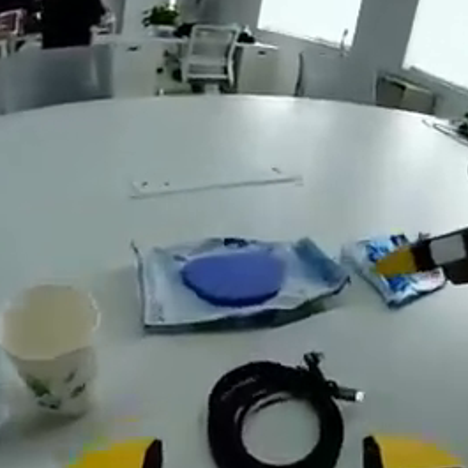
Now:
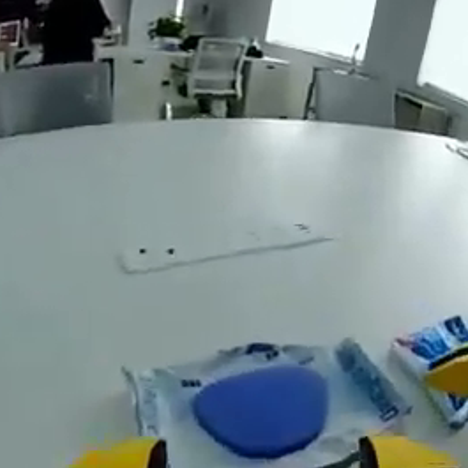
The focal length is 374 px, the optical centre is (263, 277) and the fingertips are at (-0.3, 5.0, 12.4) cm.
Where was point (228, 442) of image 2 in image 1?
[207, 296]
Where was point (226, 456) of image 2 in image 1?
[205, 305]
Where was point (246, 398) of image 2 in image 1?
[221, 269]
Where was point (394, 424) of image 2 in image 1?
[337, 291]
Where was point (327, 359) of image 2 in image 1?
[285, 249]
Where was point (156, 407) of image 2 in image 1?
[153, 271]
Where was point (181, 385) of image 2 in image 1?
[173, 259]
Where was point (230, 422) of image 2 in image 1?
[208, 284]
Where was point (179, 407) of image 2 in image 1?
[171, 273]
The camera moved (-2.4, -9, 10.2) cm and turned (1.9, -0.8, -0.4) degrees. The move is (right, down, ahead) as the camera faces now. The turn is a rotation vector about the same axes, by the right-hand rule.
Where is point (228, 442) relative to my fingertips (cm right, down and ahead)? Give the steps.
Same point in image 1: (207, 296)
Lens distortion: too large to triangulate
Depth: about 24.5 cm
Right of the camera: about -2.4 cm
Down from the camera: about 11.6 cm
Offset = (right, down, depth) - fingertips = (-2.4, 11.6, 24.5) - (-0.3, 5.0, 12.4) = (-2.1, 6.6, 12.1) cm
Is that point where the fingertips would close? no
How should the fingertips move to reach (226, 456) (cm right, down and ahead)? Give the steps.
Same point in image 1: (205, 305)
Lens distortion: too large to triangulate
Depth: about 23.8 cm
Right of the camera: about -2.5 cm
Down from the camera: about 12.5 cm
Offset = (right, down, depth) - fingertips = (-2.5, 12.5, 23.8) - (-0.3, 5.0, 12.4) = (-2.2, 7.5, 11.4) cm
Is that point where the fingertips would close? no
